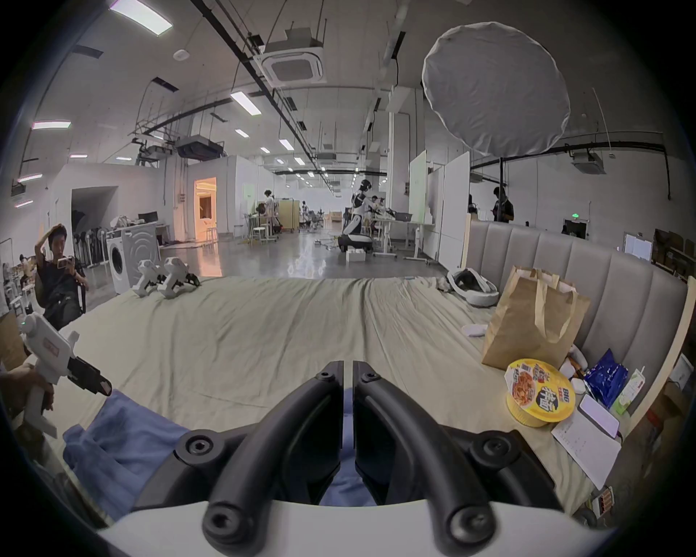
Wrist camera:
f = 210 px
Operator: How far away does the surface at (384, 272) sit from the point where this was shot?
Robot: 306.9 cm
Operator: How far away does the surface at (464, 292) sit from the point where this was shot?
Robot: 76.6 cm
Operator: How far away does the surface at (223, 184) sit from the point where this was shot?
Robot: 580.7 cm
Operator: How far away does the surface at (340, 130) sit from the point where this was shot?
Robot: 619.8 cm
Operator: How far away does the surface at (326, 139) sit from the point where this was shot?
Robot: 651.0 cm
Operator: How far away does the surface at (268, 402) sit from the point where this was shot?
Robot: 32.3 cm
